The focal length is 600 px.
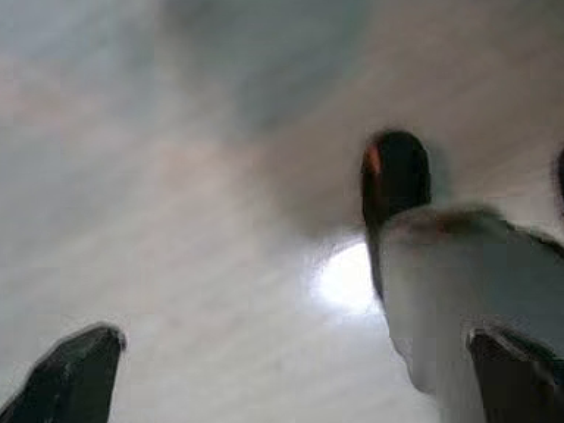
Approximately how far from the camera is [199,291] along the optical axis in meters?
0.647

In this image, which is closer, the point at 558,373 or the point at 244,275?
the point at 558,373

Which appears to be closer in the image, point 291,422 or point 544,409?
point 544,409

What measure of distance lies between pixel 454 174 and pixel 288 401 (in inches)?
11.74

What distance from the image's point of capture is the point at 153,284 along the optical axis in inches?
25.76

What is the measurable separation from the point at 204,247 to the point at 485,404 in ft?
1.779

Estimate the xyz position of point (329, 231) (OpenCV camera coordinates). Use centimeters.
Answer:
(4.9, 2.1, 62.2)

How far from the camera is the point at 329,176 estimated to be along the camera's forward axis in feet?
2.035

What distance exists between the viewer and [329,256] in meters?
0.625

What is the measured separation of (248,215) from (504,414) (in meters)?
0.537

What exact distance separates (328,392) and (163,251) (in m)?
0.235

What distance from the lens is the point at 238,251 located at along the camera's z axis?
63.3 centimetres

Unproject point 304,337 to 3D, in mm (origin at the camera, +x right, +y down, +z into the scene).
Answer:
(24, 135, 639)

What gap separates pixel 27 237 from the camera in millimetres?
675

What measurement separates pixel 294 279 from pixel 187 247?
0.396 feet

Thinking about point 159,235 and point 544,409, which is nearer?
point 544,409

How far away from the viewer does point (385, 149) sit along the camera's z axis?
597 mm

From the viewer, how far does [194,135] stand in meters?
0.634

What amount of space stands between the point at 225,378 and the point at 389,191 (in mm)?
274

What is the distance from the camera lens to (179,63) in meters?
0.632

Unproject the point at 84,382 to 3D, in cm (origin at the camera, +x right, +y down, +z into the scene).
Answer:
(-3.0, 2.6, 9.0)
